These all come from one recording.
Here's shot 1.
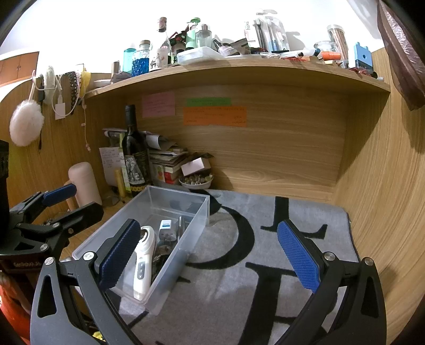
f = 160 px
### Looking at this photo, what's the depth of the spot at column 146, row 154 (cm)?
About 43.5cm.

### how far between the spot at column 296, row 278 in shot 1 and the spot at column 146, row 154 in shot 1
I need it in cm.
Looks like 46.5cm.

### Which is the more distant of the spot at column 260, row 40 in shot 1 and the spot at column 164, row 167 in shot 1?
The more distant is the spot at column 164, row 167 in shot 1.

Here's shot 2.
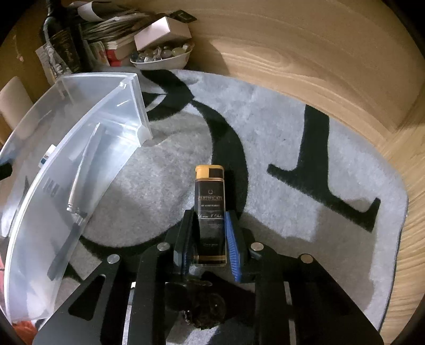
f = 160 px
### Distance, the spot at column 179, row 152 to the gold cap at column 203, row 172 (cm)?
approx 4.2cm

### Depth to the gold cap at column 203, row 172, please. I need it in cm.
Estimated at 12.9cm.

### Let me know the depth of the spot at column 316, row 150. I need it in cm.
16.3cm.

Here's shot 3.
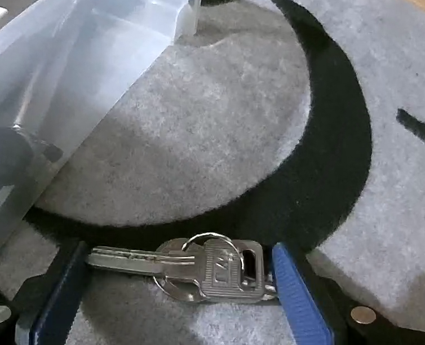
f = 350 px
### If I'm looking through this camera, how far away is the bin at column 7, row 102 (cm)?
Maybe 8.2cm.

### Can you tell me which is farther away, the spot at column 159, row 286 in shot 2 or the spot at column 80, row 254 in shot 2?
That would be the spot at column 80, row 254 in shot 2.

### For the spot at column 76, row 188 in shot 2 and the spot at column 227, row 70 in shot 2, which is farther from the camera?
Looks like the spot at column 227, row 70 in shot 2.

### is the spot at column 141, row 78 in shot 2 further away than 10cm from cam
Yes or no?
Yes

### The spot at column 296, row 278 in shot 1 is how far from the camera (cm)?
Its depth is about 22.1cm.

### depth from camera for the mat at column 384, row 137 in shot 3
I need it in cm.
I'd say 16.6cm.

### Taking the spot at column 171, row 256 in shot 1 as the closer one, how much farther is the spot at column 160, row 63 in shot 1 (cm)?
The spot at column 160, row 63 in shot 1 sits 8.1cm further back.

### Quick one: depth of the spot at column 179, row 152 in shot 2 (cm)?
It's 15.7cm away.

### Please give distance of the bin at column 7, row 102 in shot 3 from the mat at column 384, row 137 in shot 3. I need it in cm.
It comes to 16.8cm.

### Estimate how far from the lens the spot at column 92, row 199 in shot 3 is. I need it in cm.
Its depth is about 12.9cm.

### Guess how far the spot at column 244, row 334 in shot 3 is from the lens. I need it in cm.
Somewhere near 11.3cm.

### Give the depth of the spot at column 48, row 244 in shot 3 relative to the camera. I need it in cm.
Depth: 11.8cm.

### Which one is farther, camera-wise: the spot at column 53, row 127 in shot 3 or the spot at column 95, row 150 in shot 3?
The spot at column 95, row 150 in shot 3, it's more distant.

